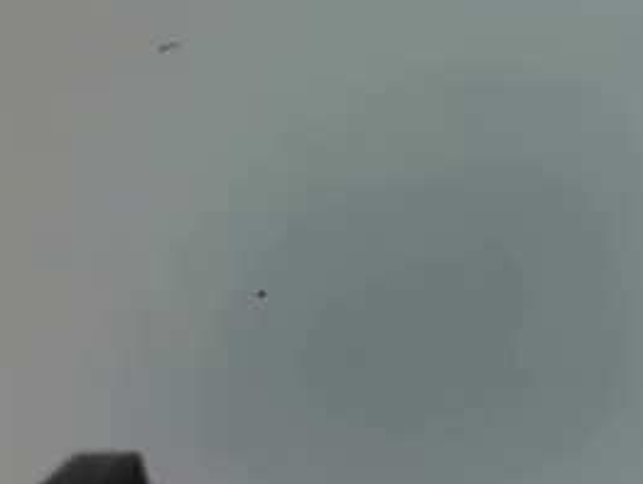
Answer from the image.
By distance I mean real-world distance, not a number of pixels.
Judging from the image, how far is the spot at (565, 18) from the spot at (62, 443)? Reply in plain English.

The Euclidean distance from the spot at (565, 18) to the spot at (62, 443) measures 8.8 inches.

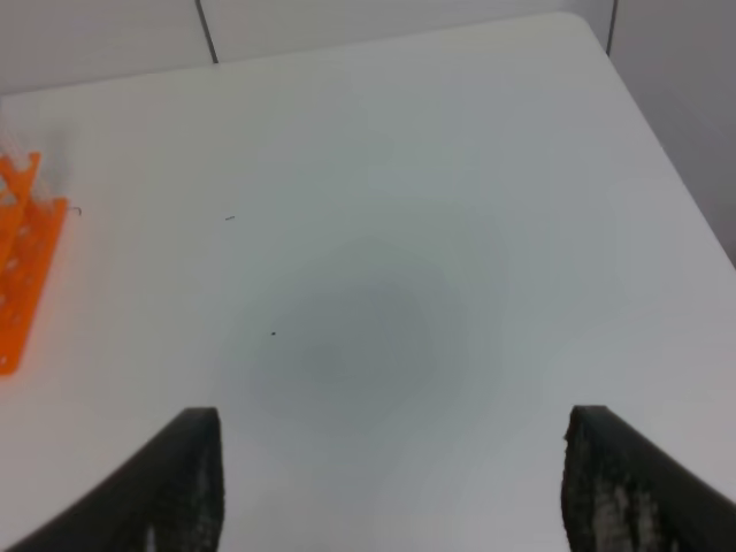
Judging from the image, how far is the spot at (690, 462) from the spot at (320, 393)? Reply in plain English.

The Euclidean distance from the spot at (690, 462) to the spot at (320, 393) measures 13.1 inches.

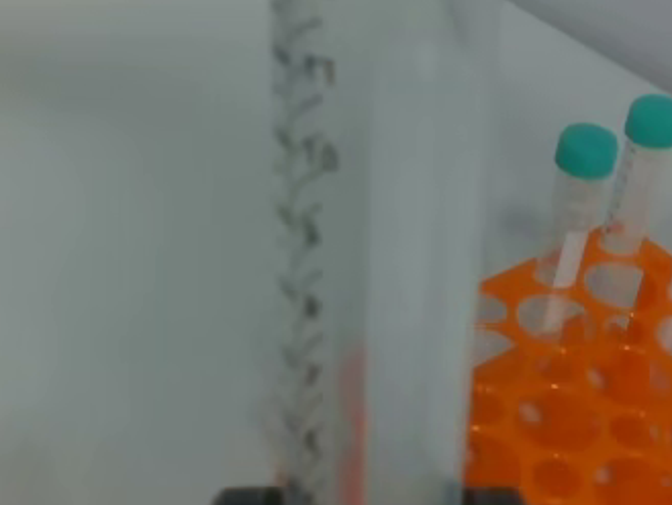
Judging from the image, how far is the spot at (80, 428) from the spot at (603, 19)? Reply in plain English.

The Euclidean distance from the spot at (80, 428) to the spot at (603, 19) measures 17.0 inches.

